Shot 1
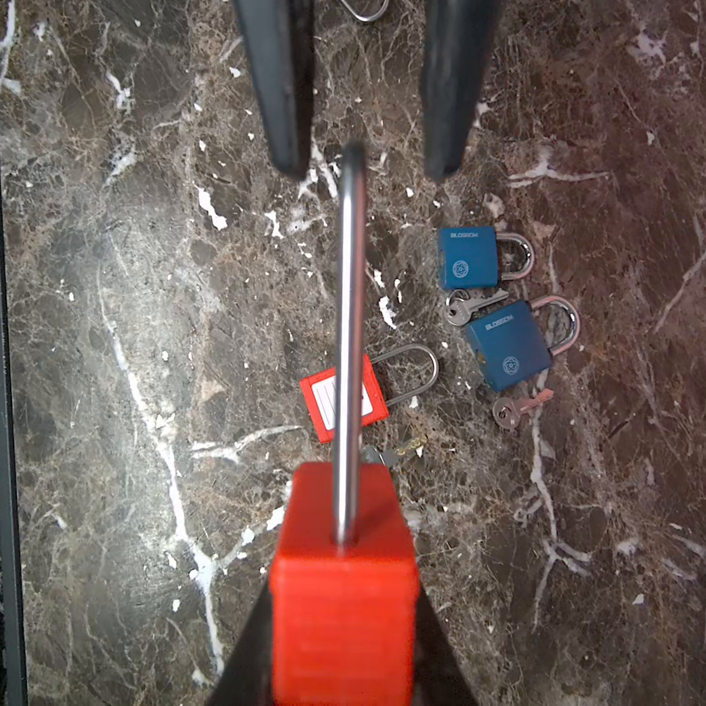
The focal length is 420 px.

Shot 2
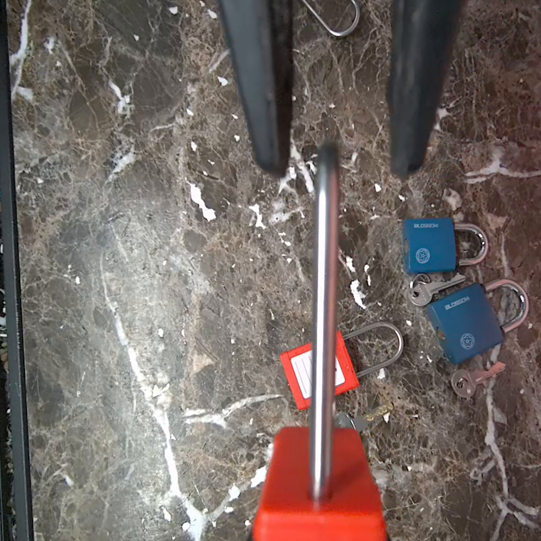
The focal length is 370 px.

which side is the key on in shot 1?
right
